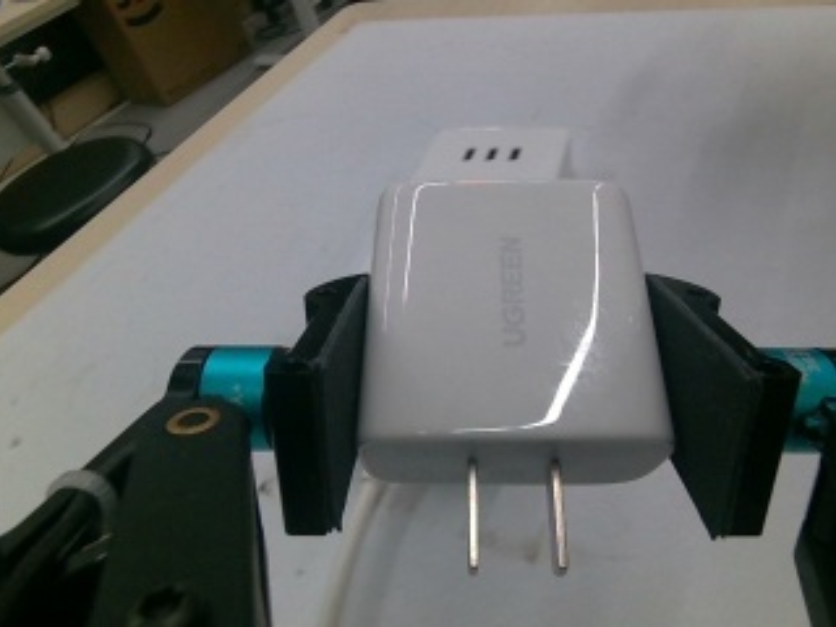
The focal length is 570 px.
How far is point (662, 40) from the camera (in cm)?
48.1
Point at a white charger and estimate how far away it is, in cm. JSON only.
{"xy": [513, 393], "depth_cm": 9.1}
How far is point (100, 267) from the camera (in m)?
0.398
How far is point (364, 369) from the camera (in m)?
0.096
